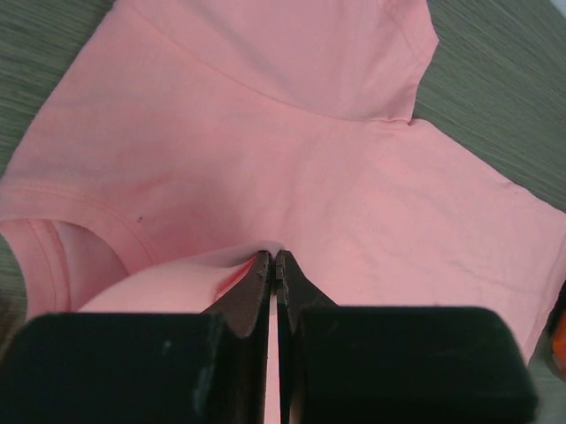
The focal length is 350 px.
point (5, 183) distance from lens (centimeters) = 18
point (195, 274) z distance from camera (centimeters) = 23
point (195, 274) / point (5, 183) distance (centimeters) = 11
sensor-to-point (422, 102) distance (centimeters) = 29
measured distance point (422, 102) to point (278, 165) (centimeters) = 14
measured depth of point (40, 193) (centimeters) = 19
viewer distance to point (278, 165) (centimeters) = 25
